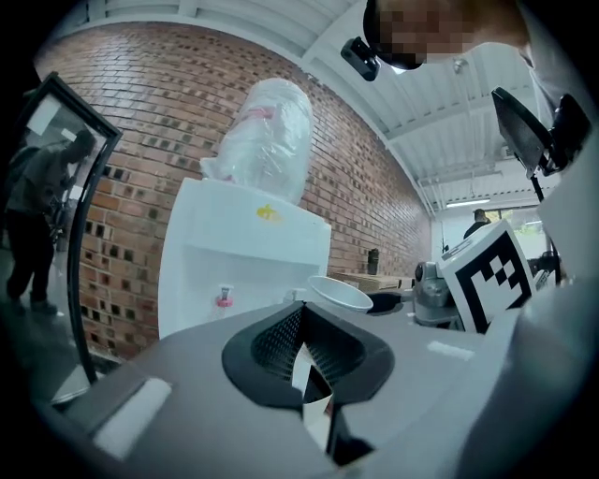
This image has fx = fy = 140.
the pink tap @ (222, 300) camera range (cm): 16.3
camera range to the spot at pixel (191, 313) (cm): 15.9
viewer distance to the spot at pixel (175, 263) (cm): 14.7
camera-to-spot at pixel (380, 267) distance (cm): 126.4
the spot at pixel (413, 149) distance from lens (cm): 188.9
closer to camera (the spot at pixel (411, 238) vs the spot at pixel (265, 209)): spot at pixel (265, 209)
camera-to-spot at pixel (328, 232) distance (cm): 30.5
